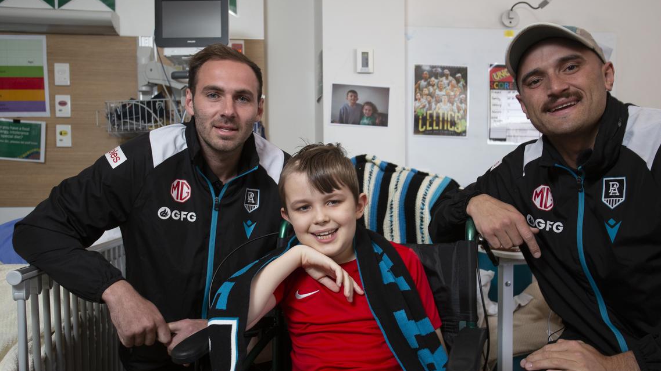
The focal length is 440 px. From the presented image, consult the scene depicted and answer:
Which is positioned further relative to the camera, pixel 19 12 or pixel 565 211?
pixel 19 12

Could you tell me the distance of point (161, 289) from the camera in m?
1.53

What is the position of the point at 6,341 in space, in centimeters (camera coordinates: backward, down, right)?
(-138, 47, -98)

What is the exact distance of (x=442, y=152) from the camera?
9.83 ft

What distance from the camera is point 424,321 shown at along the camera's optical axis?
1.23 meters

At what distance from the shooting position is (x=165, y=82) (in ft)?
9.36

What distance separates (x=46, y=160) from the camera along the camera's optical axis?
9.95 ft

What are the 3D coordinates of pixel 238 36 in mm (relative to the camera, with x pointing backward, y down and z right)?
(-3066, -1037, -639)

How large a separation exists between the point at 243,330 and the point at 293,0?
2612 mm

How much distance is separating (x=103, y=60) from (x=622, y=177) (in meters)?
3.07

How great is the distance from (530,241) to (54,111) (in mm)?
3070

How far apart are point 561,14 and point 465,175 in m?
1.32

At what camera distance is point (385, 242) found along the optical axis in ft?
4.44

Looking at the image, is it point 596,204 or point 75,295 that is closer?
point 596,204

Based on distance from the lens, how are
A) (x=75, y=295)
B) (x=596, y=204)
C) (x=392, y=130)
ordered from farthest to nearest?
(x=392, y=130) → (x=75, y=295) → (x=596, y=204)

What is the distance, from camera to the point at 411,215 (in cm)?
171

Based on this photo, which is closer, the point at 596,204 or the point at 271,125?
the point at 596,204

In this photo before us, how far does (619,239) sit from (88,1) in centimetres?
332

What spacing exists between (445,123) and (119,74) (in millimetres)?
2233

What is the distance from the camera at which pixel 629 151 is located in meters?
1.21

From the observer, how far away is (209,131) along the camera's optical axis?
1.52 metres

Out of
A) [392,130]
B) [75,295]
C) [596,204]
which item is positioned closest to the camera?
[596,204]

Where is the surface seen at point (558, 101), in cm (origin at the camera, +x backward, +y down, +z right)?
(-128, -25, 67)
